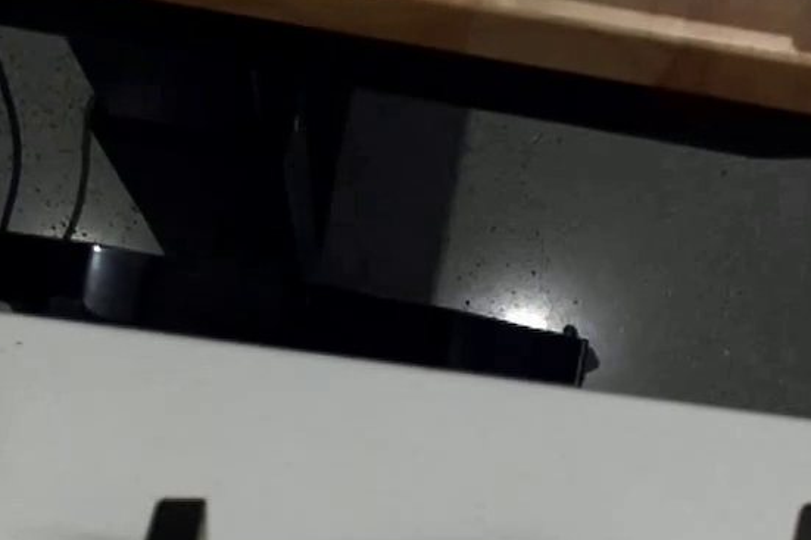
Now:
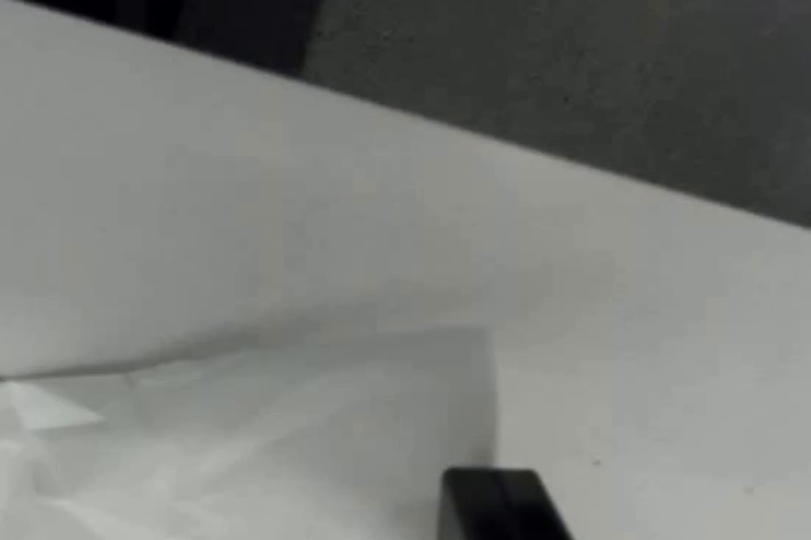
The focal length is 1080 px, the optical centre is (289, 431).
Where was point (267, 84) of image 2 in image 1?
[437, 379]
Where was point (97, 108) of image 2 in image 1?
[307, 418]
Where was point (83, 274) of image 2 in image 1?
out of view
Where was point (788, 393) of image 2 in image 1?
out of view
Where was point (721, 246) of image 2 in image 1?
out of view
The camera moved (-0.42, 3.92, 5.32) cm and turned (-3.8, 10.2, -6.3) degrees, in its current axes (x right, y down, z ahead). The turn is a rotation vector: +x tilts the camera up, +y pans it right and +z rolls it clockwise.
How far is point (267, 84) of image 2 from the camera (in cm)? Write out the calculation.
Match in image 1: (437, 379)
Lens distortion: small
Without the rotation = (437, 379) rotated by (3.8, -10.2, 6.3) degrees = (253, 314)
Parallax in y = 314 - 84 = 230 px
Pixels from centre = 314 - 431 = -117 px
Depth = (focal length * move down - pixels from centre * move ahead) / parallax = (1080 * 3.92 - (-117) * 5.32) / 230 = (4233.6 - (-622.44)) / 230 = 4856.04 / 230 = 21.1 cm
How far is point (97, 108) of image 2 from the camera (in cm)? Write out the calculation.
Match in image 1: (307, 418)
Lens distortion: small
Without the rotation = (307, 418) rotated by (3.8, -10.2, 6.3) degrees = (119, 337)
Parallax in y = 337 - 108 = 229 px
Pixels from centre = 337 - 431 = -94 px
Depth = (focal length * move down - pixels from centre * move ahead) / parallax = (1080 * 3.92 - (-94) * 5.32) / 229 = (4233.6 - (-500.08)) / 229 = 4733.68 / 229 = 20.7 cm
